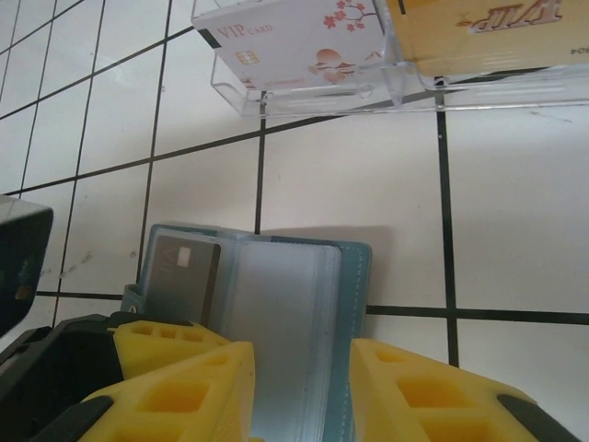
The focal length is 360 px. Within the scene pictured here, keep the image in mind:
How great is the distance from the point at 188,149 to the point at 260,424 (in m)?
0.174

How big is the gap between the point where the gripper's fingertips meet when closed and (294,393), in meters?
0.078

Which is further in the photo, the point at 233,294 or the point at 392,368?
the point at 233,294

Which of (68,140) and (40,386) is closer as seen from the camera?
(40,386)

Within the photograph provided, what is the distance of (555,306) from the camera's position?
130 mm

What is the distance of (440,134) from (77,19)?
0.393 meters

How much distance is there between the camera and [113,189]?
0.928 ft

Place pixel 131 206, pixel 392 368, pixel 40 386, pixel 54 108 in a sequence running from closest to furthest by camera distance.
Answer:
pixel 392 368, pixel 40 386, pixel 131 206, pixel 54 108

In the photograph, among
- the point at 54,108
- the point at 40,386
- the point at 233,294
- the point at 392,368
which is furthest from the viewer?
the point at 54,108

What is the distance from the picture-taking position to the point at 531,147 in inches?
5.64

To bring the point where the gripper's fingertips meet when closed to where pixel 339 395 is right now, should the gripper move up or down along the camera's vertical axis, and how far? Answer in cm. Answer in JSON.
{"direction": "down", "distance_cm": 3.6}

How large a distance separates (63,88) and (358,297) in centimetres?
37.0

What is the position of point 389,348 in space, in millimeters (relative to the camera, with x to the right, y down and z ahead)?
(22, 28, 82)

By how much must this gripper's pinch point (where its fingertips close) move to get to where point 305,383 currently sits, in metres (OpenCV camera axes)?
(0.003, 0.035, 0.065)

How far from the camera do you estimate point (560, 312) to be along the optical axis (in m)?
0.129

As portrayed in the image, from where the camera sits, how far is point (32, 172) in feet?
1.178

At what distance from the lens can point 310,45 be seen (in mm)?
174

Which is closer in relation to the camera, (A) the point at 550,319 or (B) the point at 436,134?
(A) the point at 550,319

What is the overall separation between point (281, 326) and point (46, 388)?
94 millimetres

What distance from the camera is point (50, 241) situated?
31.8 centimetres

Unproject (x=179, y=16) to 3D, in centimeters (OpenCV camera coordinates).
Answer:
(-9.0, -16.3, 28.1)

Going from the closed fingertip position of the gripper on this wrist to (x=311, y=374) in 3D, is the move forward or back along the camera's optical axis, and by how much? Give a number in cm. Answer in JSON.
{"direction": "forward", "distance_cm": 6.4}

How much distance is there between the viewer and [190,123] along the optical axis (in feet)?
0.823

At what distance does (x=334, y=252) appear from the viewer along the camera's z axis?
161 millimetres

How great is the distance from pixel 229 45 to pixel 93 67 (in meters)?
0.220

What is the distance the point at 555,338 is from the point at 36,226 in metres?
0.186

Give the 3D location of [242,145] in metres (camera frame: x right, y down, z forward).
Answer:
(-0.032, -0.048, 0.222)
